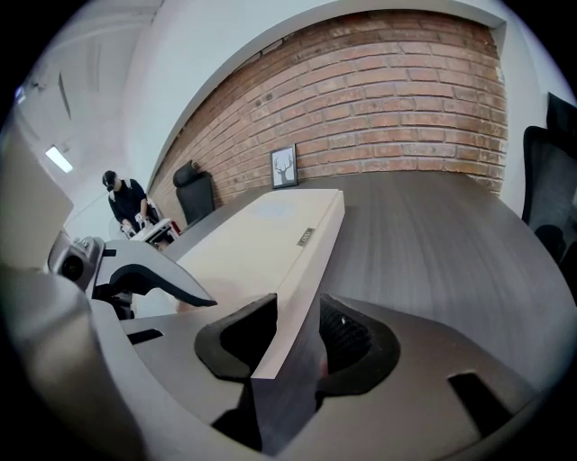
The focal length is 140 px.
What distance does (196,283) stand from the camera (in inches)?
3.81

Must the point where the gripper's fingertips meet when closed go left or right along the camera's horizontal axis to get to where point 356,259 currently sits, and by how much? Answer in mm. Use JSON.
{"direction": "right", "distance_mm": 101}

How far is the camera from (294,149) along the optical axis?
1.927 feet

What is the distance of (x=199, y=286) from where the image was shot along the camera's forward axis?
9.7 cm

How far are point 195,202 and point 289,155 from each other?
991 millimetres

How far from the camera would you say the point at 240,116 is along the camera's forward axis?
1.955 feet

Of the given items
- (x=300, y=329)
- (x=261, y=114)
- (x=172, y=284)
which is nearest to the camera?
(x=172, y=284)

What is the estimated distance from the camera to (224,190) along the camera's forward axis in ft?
3.341

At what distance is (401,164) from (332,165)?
29.9 cm

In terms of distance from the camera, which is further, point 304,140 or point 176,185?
point 176,185

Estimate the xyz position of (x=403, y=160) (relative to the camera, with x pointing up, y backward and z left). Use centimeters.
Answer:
(27.7, -42.5, -43.9)

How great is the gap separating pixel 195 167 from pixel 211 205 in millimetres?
433

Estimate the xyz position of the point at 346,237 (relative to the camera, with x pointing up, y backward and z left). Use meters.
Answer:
(-0.014, -0.240, -0.096)

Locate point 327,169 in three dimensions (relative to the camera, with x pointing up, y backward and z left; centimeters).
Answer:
(28.1, -59.8, -15.7)

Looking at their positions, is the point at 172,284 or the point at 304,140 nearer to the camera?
the point at 172,284

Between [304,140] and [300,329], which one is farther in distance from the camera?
[304,140]

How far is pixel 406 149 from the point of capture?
396 millimetres

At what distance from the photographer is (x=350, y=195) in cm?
38.0

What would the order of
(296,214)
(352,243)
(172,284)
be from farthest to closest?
(352,243) > (296,214) > (172,284)

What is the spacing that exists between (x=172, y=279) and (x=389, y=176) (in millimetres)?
628

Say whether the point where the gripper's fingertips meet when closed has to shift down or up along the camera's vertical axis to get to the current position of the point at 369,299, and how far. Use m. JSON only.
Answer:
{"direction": "down", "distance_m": 0.029}

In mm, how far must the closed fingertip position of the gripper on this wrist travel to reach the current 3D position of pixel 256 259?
55

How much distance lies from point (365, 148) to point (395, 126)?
0.486 feet

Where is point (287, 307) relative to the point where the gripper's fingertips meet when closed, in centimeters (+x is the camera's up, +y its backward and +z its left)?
(-1.6, -0.4, -0.1)

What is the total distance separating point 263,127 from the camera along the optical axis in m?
0.592

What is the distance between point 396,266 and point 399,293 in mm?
44

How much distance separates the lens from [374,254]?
0.616 feet
